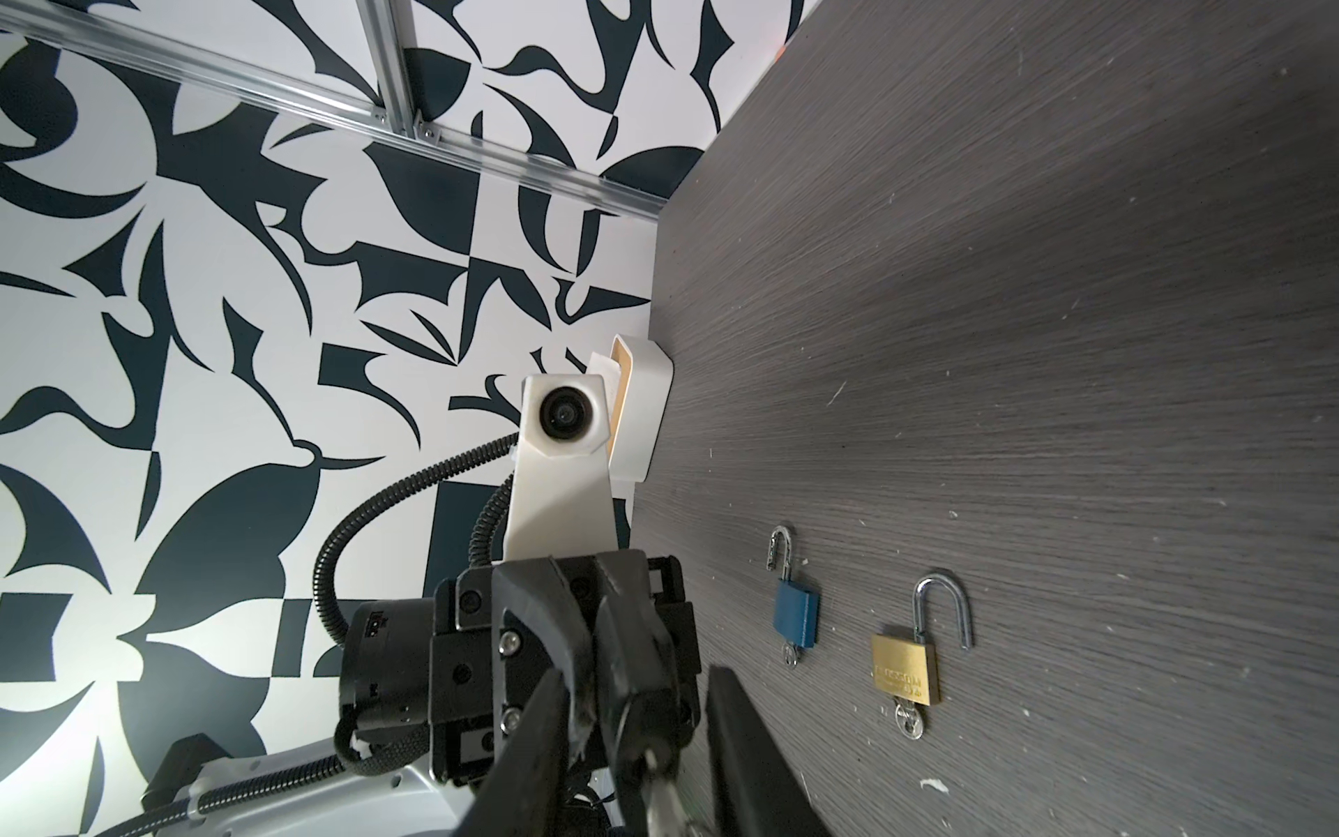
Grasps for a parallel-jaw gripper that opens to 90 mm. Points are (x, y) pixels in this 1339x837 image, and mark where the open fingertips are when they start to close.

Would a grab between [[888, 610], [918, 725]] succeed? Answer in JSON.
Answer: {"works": true}

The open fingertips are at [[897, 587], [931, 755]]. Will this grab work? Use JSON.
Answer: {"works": true}

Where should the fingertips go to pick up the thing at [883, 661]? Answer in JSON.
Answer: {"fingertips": [[900, 601], [915, 736]]}

